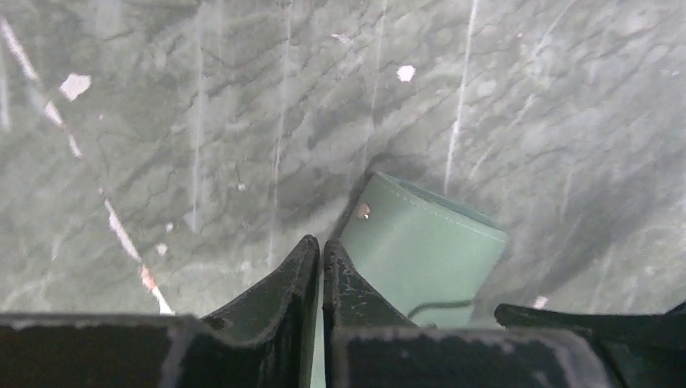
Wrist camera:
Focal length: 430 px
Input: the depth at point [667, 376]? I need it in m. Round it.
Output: 0.16 m
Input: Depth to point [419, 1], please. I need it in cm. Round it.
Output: 16 cm
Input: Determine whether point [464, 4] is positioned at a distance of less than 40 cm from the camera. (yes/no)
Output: yes
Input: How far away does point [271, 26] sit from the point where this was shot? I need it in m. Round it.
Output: 0.14 m
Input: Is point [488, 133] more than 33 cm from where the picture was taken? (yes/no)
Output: no
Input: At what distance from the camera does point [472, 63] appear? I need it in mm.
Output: 177 mm
